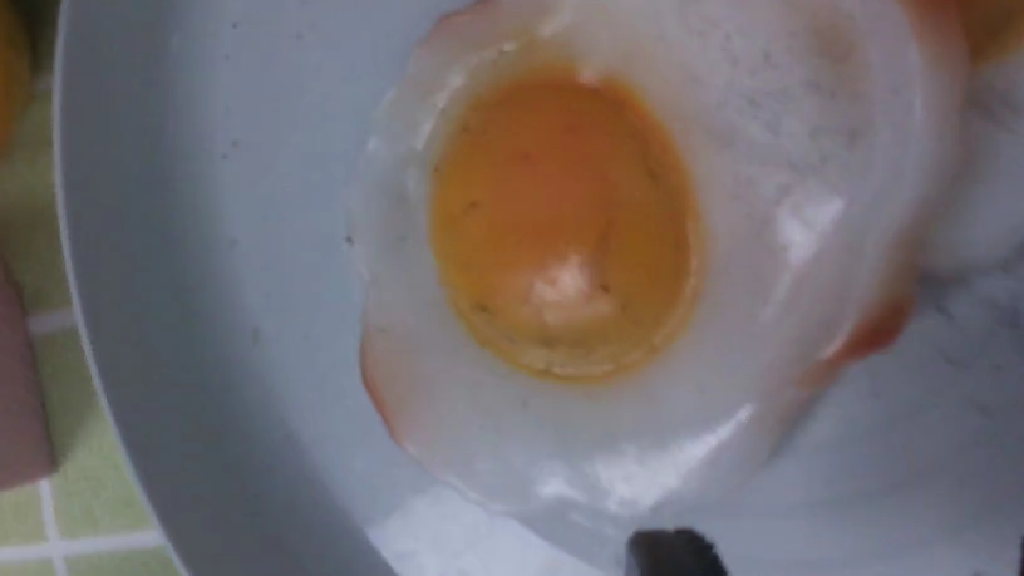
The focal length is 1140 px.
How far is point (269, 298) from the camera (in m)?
0.178
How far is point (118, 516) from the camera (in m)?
0.202
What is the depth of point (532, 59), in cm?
14.1
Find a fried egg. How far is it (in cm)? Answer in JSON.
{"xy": [658, 167], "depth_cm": 13.3}
